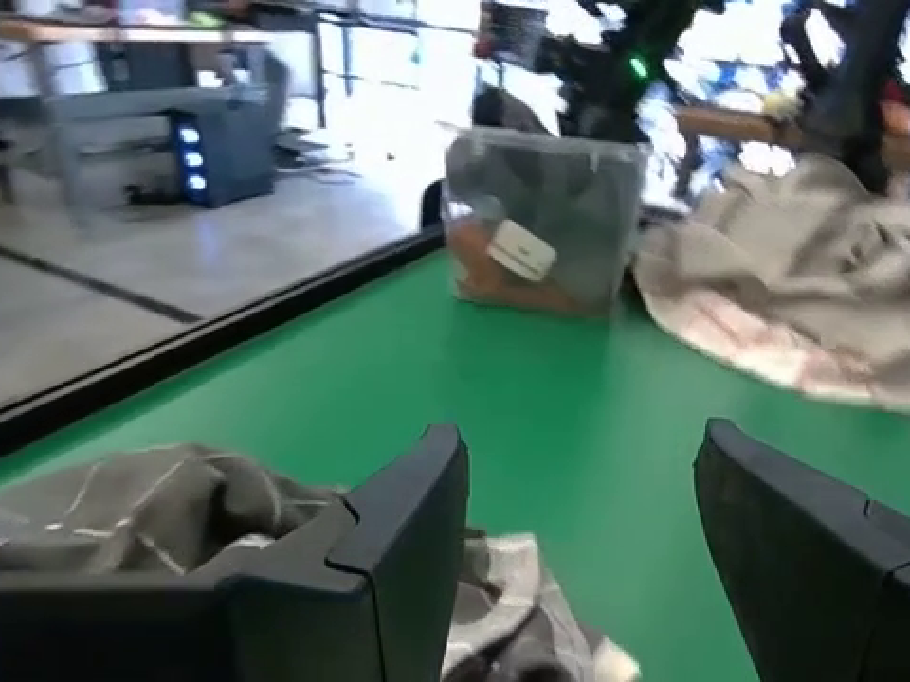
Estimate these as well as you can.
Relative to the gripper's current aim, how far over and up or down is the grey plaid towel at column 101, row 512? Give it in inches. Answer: 5.6 inches to the left / 2.3 inches down
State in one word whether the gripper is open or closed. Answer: Open
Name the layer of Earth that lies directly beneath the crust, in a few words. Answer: The mantle
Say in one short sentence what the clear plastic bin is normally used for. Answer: It is normally used for storing and carrying items.
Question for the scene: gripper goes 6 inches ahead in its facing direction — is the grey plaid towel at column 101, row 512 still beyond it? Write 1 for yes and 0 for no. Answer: 0
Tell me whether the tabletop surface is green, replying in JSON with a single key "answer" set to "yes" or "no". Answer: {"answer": "yes"}
